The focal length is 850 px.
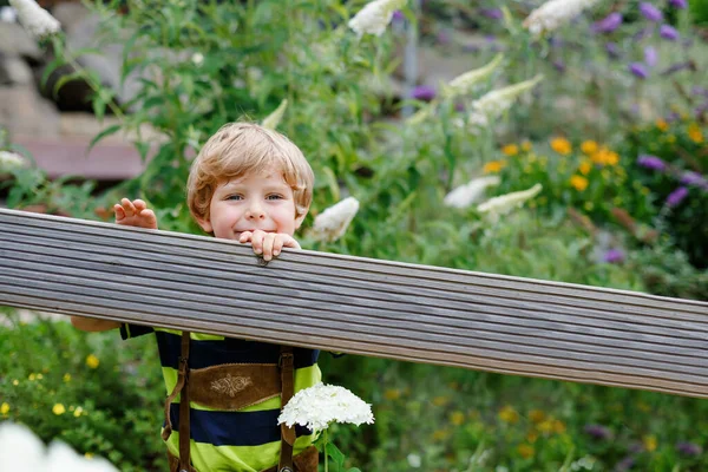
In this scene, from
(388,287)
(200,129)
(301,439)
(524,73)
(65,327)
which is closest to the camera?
(388,287)

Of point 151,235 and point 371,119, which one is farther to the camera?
point 371,119

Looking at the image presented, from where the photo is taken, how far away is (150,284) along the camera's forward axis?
1297 mm

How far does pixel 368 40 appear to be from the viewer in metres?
2.51

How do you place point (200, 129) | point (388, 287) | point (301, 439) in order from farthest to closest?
1. point (200, 129)
2. point (301, 439)
3. point (388, 287)

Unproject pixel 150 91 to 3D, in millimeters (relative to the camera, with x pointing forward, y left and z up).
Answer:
(2838, 683, 485)

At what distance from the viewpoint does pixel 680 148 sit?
13.6 feet

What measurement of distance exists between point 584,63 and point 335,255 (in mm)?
4751

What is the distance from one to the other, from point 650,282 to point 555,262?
68 centimetres

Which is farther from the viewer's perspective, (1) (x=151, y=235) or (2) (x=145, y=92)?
(2) (x=145, y=92)

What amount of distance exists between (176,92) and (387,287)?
4.71 ft

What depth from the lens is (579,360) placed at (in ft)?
4.30

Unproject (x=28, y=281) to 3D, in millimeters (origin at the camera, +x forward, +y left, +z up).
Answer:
(1290, 496, -69)

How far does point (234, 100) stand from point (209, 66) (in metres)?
0.19

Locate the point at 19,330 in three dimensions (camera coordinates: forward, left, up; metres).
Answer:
(2.61, 1.03, -0.29)

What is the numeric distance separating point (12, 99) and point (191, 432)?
16.6 feet

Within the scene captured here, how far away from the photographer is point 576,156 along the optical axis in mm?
4711

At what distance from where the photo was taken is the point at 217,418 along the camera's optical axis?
1541 mm

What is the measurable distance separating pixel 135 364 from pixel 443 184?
1384 millimetres

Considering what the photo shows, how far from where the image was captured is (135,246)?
131 cm

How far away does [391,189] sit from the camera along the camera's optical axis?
2.71 metres

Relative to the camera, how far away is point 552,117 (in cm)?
573

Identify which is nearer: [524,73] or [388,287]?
[388,287]
